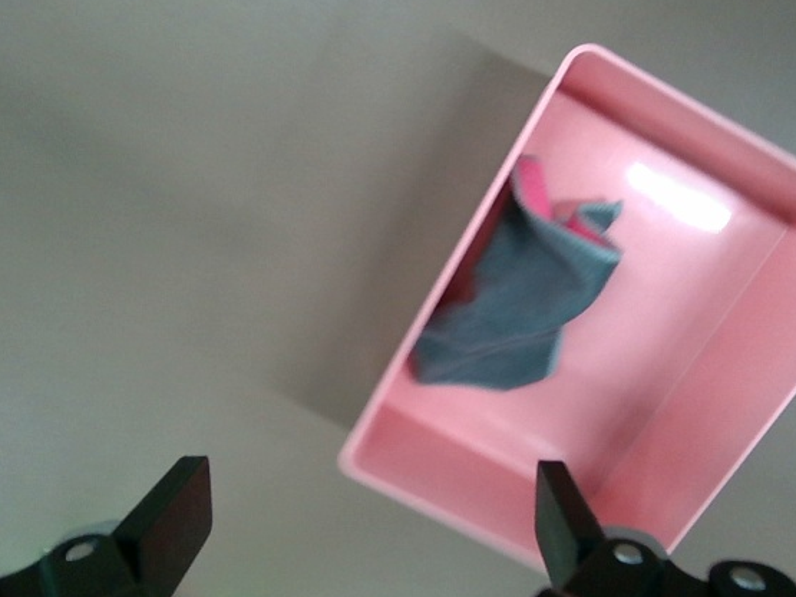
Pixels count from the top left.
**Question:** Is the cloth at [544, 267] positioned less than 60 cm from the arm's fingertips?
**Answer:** yes

